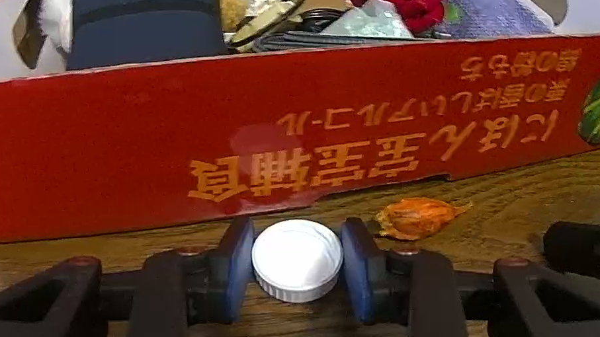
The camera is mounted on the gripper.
To put the red cardboard box at (171, 143) where the orange dried husk is, should it go right or left in the photo?
A. right
B. left
A
Is the orange dried husk too broad to fit between fingers with a 3 cm opening?
A. No
B. Yes
A
As seen in the frame, should the red cardboard box at (171, 143) be carried up or down to reach the orange dried husk?
A. down
B. up
A
which way does the red cardboard box at (171, 143) need to move to get to the white bottle cap at (298, 260)? left or right?
A. right
B. left
A
In image coordinates, must the white bottle cap at (298, 260) move up or down to reach the red cardboard box at (171, 143)?
A. up
B. down
A
